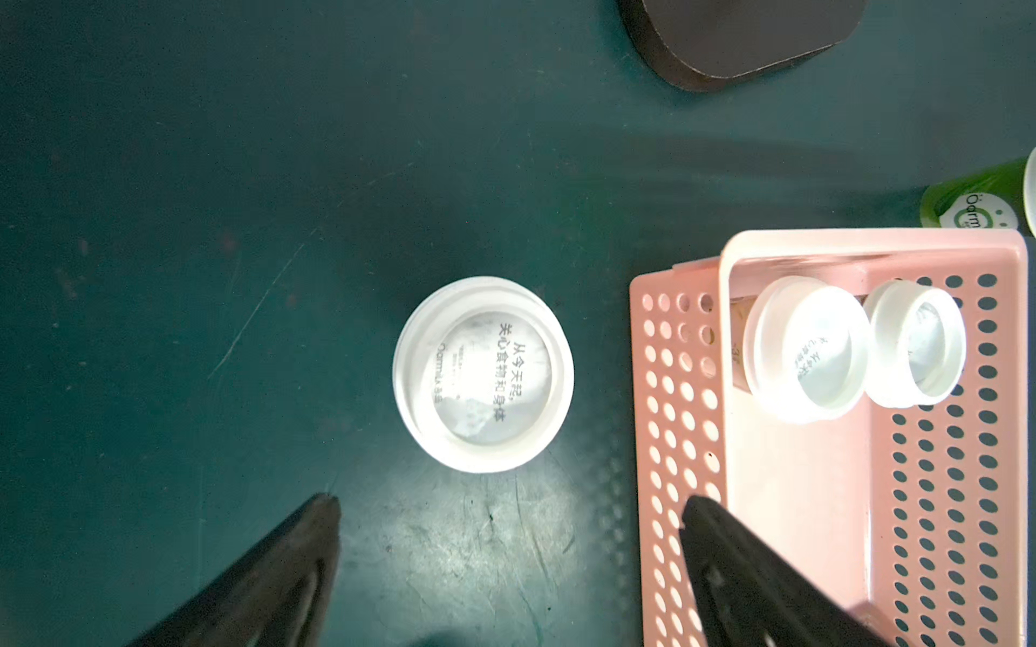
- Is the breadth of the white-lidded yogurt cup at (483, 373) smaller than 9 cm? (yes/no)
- yes
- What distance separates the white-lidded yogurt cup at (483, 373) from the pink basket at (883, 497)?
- 37.8 cm
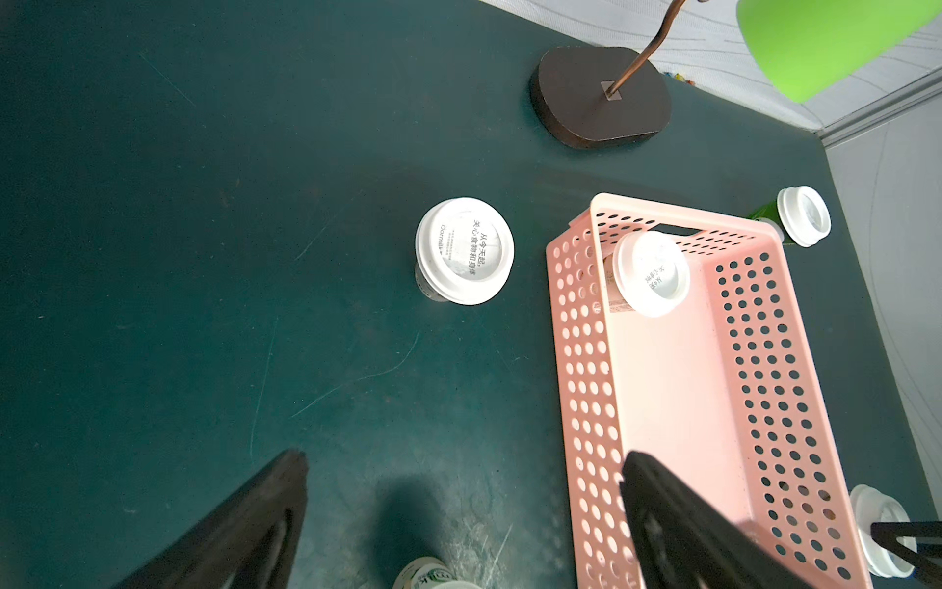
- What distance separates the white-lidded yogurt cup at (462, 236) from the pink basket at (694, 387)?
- 32.0 cm
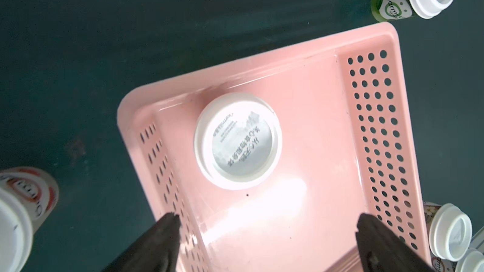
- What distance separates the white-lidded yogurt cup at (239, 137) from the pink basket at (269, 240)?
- 16.4 cm
